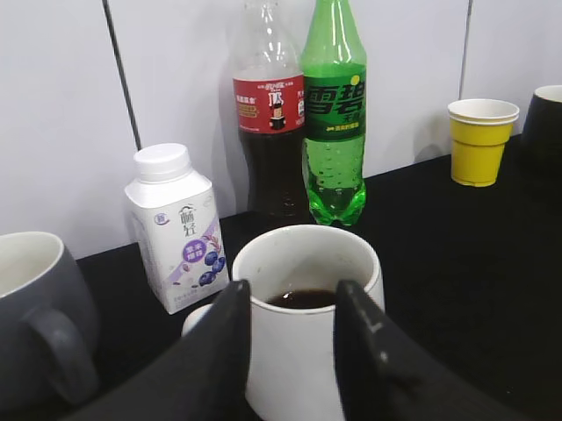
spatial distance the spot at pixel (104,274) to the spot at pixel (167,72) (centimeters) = 18.7
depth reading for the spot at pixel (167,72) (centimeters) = 38.5
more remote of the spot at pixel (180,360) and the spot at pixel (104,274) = spot at pixel (104,274)
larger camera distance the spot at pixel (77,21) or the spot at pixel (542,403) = spot at pixel (77,21)
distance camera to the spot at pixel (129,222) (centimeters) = 41.9
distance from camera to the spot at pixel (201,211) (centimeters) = 31.7
